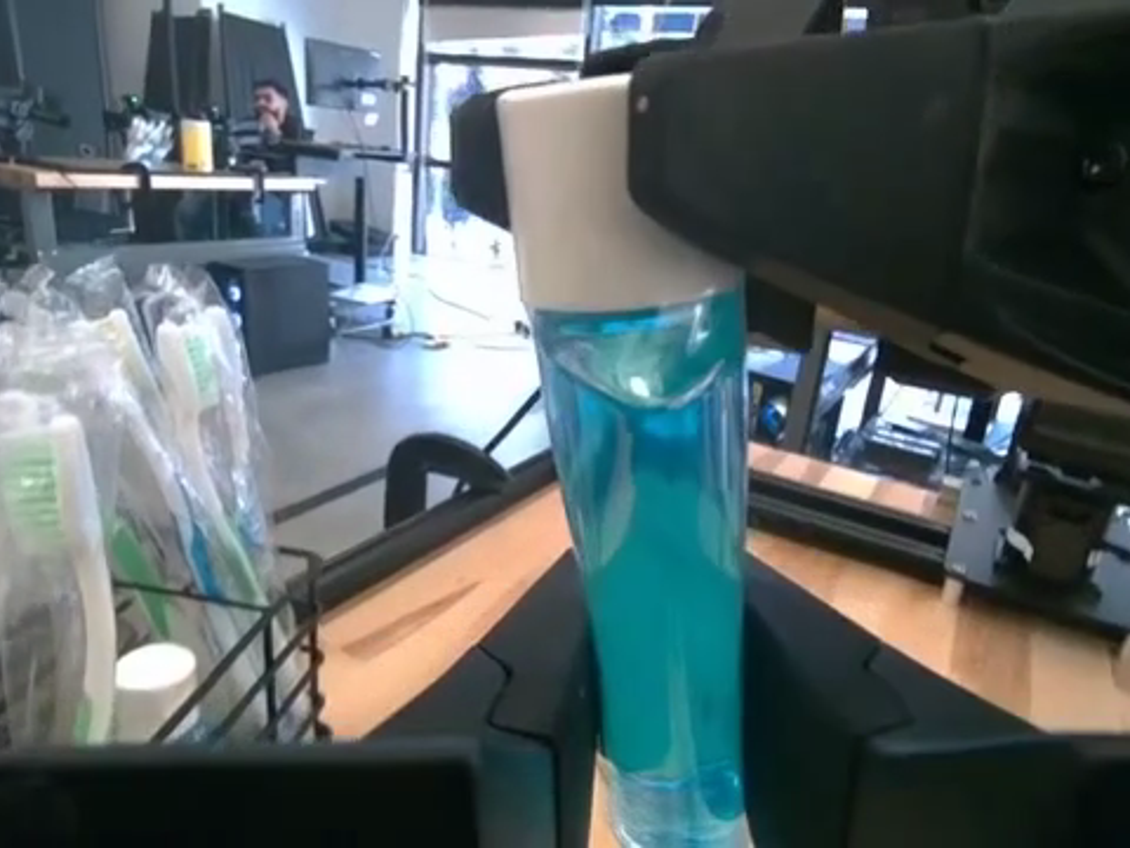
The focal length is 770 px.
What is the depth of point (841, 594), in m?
0.510
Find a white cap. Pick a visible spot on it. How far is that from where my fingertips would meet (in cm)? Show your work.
Where the fingertips would meet: at (659, 564), depth ≈ 11.0 cm
White cap: at (580, 175), depth ≈ 6.4 cm
Ahead = object depth − fingertip depth = 6.4 − 11.0 = -4.6 cm
Right of the fingertips ≈ -1.1 cm
Down from the fingertips ≈ -4.0 cm
Straight-line distance = √(ahead² + right² + down²) = √((-4.6)² + (-1.1)² + (-4.0)²) = 6.2 cm
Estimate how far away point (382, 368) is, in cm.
353.5
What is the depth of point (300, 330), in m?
3.375
